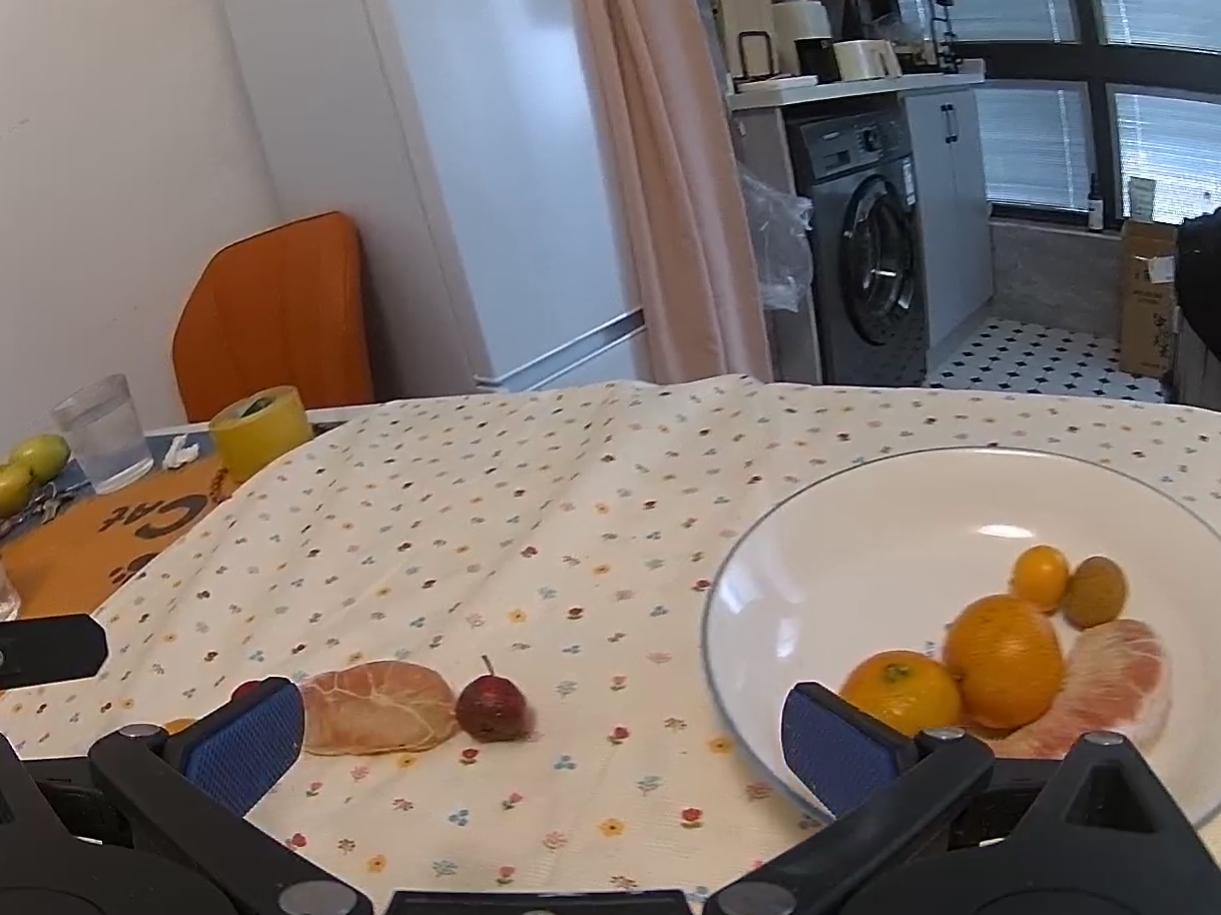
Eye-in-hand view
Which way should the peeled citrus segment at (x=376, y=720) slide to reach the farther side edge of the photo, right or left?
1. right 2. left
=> 1
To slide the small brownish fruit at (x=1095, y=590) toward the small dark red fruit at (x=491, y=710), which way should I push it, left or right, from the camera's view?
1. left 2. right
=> 1
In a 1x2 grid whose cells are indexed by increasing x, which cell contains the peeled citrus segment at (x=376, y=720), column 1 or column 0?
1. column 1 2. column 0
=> 2
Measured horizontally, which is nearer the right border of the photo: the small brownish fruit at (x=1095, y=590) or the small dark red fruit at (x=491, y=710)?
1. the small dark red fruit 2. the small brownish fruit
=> 2
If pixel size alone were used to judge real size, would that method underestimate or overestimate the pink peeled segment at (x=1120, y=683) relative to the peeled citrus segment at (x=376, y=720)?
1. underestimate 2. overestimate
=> 2
